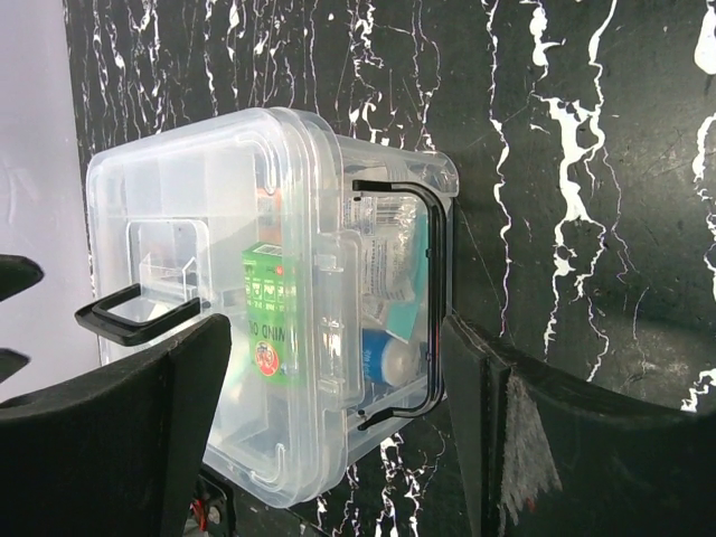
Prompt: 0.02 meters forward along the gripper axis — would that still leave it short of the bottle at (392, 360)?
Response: Yes.

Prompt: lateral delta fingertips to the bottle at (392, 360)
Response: Right by 29 millimeters.

